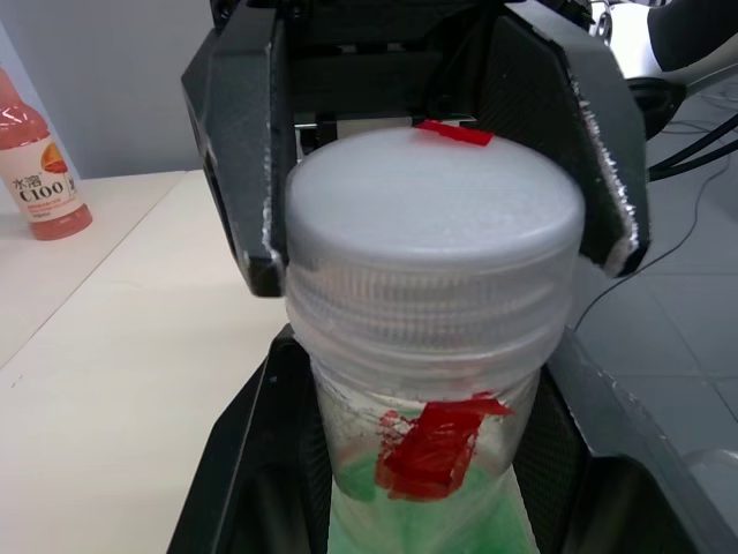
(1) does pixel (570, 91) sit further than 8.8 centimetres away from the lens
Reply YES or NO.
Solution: NO
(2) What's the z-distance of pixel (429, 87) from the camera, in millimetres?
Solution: 102 millimetres
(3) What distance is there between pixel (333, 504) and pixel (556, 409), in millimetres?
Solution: 40 millimetres
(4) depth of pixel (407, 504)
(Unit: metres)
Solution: 0.065 metres
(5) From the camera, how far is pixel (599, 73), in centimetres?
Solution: 6.3 centimetres
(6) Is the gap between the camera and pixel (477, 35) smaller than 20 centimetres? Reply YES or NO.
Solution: YES
